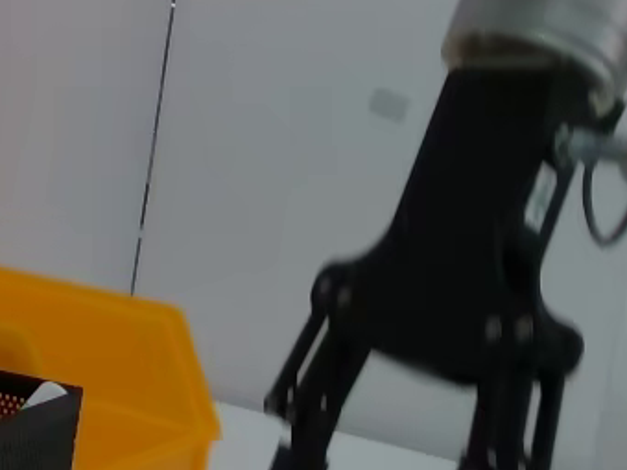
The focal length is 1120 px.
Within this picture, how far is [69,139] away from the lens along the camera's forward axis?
0.844 metres

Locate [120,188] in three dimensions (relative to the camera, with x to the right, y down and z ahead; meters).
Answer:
(-0.159, -0.038, 0.927)

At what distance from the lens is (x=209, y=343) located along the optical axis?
0.953m

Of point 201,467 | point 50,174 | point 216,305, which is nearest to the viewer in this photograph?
point 201,467

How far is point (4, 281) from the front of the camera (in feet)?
2.079

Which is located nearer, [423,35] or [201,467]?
[201,467]

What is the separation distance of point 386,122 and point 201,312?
0.224 meters

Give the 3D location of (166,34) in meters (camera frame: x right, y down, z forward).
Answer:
(-0.123, -0.169, 0.955)

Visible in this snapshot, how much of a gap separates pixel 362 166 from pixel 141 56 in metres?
0.201

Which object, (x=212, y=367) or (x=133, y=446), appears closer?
(x=133, y=446)

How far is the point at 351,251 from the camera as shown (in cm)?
91.6

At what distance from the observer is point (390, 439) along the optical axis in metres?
0.911

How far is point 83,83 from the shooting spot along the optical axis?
2.790 ft

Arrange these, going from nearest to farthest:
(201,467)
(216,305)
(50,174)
(201,467)
(50,174)
(216,305)

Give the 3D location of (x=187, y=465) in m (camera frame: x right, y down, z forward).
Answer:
(-0.064, 0.118, 0.565)

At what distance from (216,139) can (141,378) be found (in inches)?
15.07

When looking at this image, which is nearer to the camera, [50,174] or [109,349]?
[109,349]

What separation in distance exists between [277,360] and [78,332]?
0.343m

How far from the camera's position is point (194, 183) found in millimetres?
953

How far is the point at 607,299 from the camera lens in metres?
0.863

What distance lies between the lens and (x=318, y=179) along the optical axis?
3.026 feet

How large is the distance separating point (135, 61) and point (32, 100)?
140mm

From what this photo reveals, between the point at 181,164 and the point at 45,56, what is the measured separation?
186 mm
